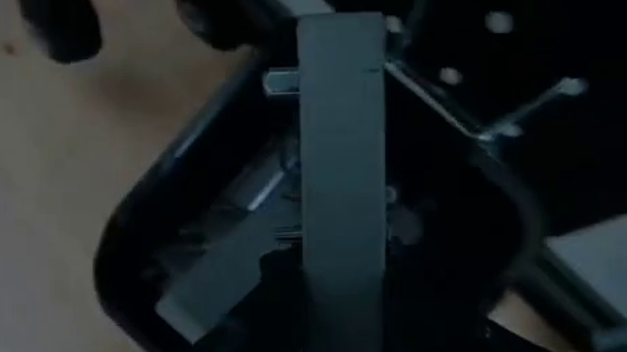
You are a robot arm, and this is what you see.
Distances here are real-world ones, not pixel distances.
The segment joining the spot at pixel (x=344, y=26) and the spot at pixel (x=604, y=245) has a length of 20 centimetres.
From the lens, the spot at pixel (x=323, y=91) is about 10 centimetres away.
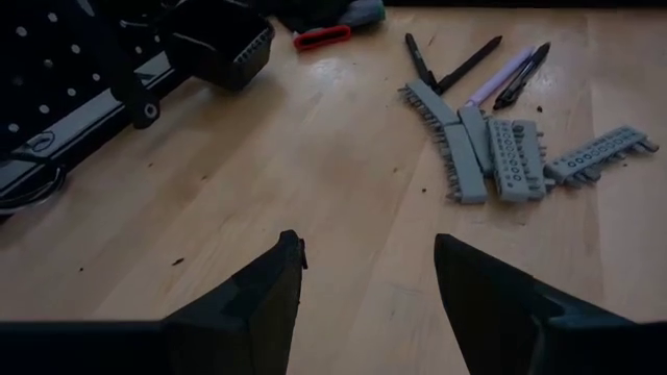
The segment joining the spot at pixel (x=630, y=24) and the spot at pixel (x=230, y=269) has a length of 50 centimetres.
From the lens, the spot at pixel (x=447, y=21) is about 46 centimetres away.
